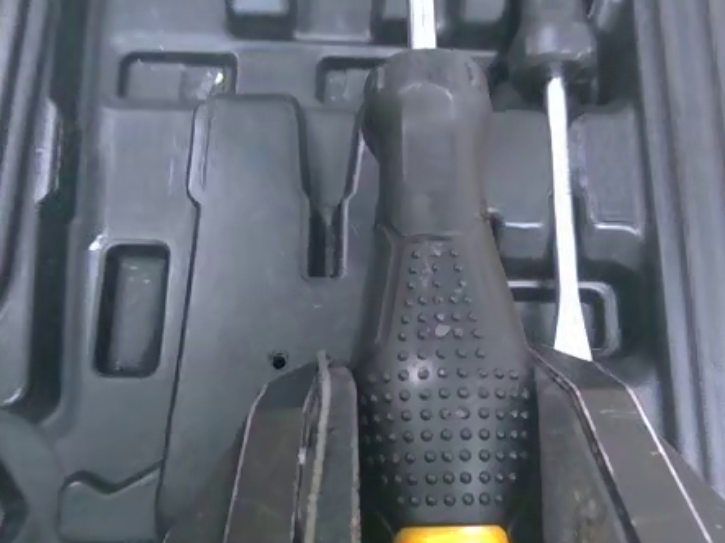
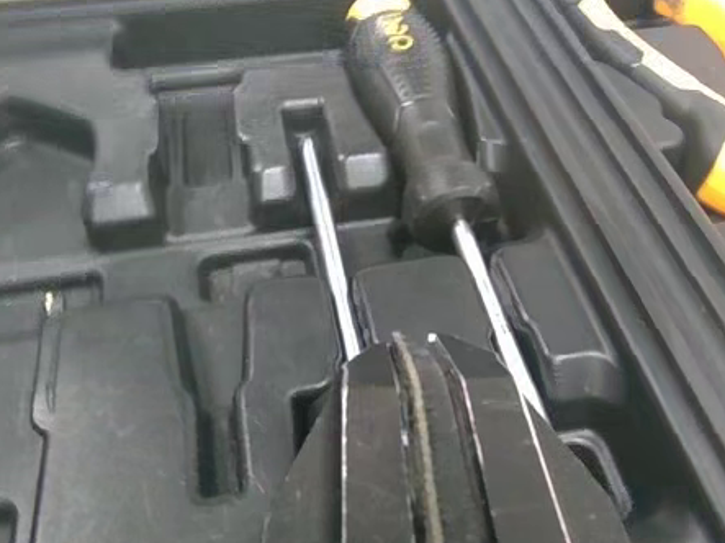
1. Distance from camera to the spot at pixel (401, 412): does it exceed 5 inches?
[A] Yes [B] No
B
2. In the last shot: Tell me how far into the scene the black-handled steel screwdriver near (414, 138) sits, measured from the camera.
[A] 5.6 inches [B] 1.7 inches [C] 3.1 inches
A
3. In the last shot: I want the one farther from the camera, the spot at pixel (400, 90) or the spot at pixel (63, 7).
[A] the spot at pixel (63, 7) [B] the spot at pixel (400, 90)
A
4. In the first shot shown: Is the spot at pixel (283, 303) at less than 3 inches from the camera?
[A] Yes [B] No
B
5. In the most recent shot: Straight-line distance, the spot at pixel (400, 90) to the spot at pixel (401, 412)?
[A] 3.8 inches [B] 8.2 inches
A
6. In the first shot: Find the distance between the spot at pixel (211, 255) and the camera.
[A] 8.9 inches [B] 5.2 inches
B
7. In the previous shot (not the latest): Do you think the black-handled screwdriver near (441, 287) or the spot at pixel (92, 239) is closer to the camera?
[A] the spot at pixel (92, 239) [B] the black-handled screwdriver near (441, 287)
B
